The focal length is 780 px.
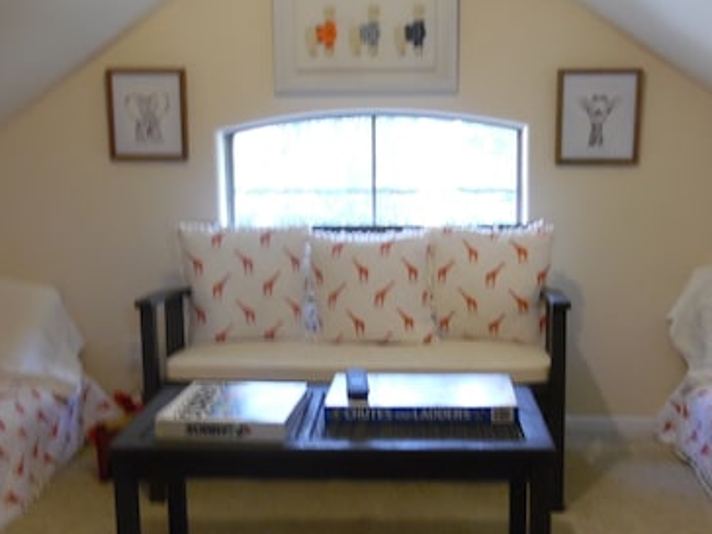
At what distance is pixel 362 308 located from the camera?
269 cm

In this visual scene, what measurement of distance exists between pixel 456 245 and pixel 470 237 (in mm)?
57

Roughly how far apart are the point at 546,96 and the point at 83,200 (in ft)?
6.18

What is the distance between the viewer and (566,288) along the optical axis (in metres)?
3.06

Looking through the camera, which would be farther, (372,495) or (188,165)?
(188,165)

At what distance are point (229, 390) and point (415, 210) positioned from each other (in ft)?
4.70

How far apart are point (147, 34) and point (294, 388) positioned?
1716mm

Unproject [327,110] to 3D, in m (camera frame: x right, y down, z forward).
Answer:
(-0.11, -0.62, 3.09)

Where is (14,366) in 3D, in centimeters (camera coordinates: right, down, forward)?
(-123, 36, 281)

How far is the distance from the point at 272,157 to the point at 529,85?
3.53 feet

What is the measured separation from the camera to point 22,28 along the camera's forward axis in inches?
96.8

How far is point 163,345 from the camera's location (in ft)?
9.61

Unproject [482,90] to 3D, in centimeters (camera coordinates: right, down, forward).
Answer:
(49, -68, 301)

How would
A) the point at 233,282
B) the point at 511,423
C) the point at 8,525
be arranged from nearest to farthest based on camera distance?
the point at 511,423 → the point at 8,525 → the point at 233,282

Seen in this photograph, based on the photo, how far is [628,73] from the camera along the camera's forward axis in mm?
2929

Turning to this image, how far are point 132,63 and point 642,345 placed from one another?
90.7 inches

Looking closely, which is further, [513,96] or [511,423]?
[513,96]

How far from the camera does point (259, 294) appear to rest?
110 inches

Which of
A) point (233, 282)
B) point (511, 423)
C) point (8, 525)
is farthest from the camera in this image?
point (233, 282)

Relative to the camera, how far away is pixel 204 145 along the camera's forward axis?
311cm

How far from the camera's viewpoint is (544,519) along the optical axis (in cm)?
171

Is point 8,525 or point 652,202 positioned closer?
point 8,525

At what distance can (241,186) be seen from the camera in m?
3.28
